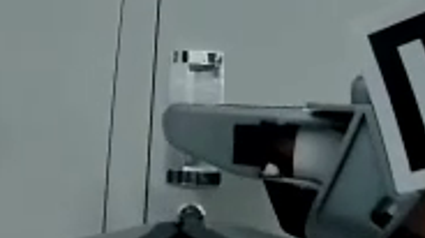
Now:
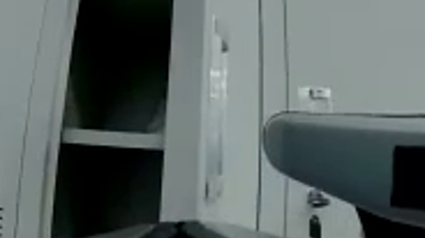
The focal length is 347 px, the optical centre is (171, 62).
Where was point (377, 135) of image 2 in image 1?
moved
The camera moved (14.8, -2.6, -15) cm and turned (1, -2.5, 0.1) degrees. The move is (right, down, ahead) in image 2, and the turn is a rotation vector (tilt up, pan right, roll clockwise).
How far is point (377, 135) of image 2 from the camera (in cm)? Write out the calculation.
Match in image 1: it moved, so can't triangulate
Depth ≈ 9.4 cm
